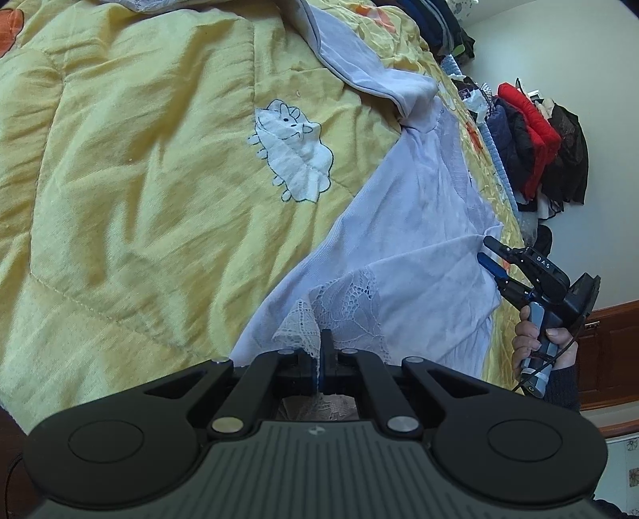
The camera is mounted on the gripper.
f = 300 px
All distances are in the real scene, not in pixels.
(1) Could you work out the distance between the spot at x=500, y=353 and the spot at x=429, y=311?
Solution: 28.7 cm
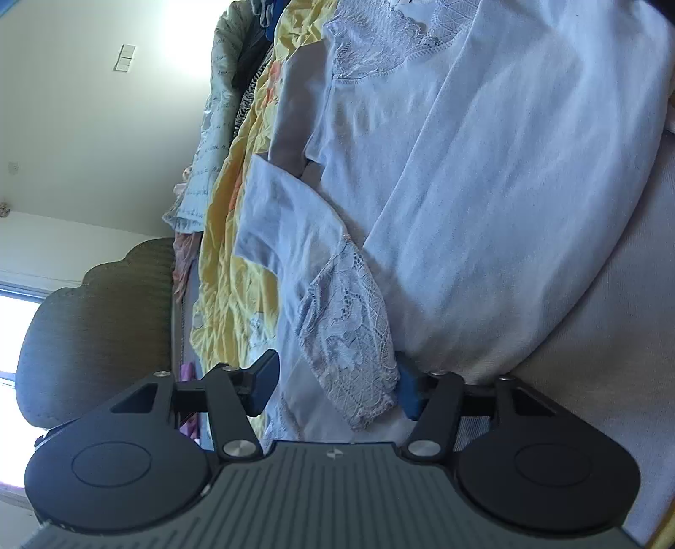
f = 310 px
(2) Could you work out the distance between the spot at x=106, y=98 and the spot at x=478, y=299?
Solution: 218.5 cm
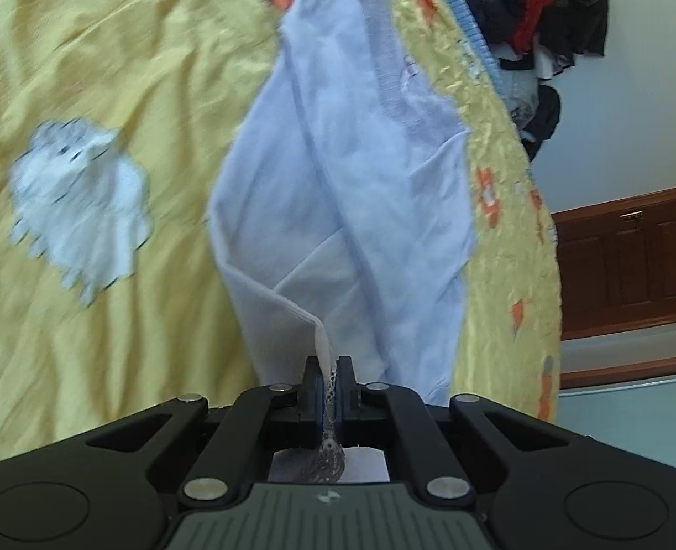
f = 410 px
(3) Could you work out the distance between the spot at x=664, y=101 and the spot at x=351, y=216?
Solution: 236.0 cm
